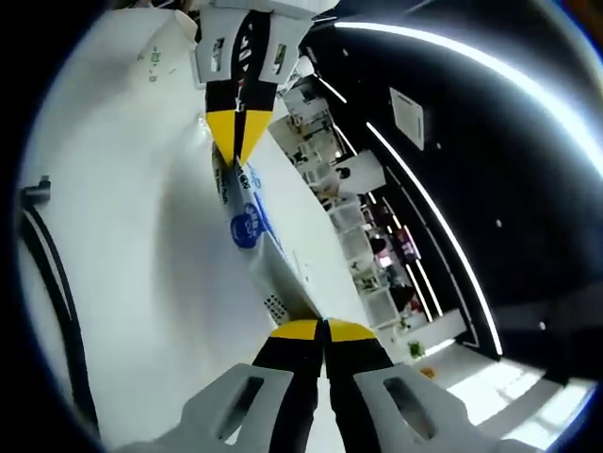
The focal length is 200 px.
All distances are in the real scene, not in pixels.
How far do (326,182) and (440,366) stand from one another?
521.4 cm

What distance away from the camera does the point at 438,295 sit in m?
4.479

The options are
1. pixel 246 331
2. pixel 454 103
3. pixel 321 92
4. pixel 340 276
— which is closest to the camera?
pixel 246 331

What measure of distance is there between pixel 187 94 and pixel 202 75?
0.207 m

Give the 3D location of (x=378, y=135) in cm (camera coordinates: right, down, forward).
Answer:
(141.8, -232.9, 449.1)

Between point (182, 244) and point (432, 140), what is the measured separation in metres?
3.849

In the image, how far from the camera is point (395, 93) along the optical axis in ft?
9.777

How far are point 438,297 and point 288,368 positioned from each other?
5694 mm

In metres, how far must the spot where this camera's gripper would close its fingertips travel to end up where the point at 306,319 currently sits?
0.026

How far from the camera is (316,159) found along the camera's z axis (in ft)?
13.513

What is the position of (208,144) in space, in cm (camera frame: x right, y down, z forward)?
(-15.9, -11.8, 23.2)

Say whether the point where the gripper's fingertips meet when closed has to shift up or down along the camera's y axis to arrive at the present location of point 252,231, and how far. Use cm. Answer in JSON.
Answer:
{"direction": "up", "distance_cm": 5.4}

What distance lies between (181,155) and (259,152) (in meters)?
0.285

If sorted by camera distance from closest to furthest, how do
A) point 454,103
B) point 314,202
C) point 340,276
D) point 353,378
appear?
point 353,378, point 340,276, point 314,202, point 454,103

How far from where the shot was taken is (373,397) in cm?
4.2

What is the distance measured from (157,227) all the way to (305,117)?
5.368 metres

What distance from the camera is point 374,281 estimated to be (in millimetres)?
3072

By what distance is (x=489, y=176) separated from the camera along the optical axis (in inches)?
76.36

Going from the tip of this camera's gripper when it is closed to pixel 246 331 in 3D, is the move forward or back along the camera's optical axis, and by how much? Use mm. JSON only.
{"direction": "forward", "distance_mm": 36}

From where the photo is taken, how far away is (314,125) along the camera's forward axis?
463.4 centimetres

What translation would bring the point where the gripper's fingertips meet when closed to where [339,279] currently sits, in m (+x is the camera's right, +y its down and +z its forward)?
(0.048, 0.113, 0.516)

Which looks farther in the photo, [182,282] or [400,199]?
[400,199]

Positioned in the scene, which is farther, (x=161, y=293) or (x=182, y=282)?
(x=182, y=282)

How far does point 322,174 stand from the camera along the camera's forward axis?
3698mm

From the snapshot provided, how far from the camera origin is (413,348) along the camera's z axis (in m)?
2.800

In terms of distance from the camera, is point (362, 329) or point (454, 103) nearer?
point (362, 329)

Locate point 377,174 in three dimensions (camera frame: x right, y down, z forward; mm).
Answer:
(1341, -1309, 4569)
